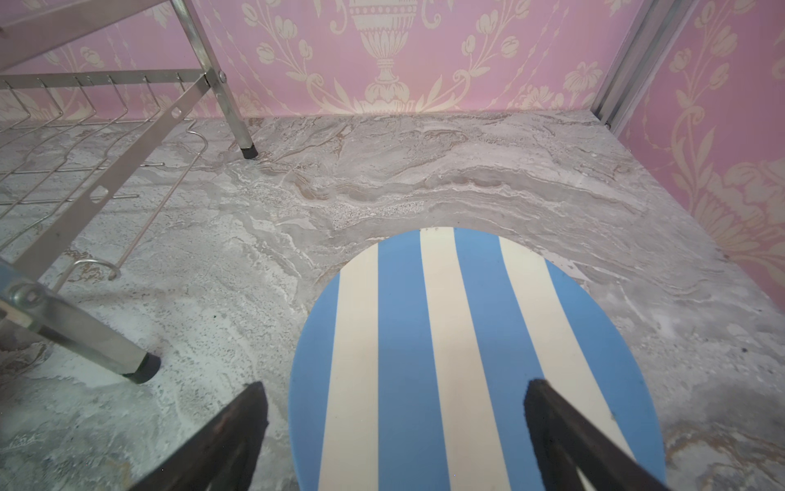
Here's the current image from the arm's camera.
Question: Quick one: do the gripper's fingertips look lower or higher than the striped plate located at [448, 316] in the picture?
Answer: lower

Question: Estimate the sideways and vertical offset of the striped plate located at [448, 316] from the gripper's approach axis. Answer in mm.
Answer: right: 37 mm, down: 42 mm

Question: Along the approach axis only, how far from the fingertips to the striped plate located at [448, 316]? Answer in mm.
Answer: 88 mm

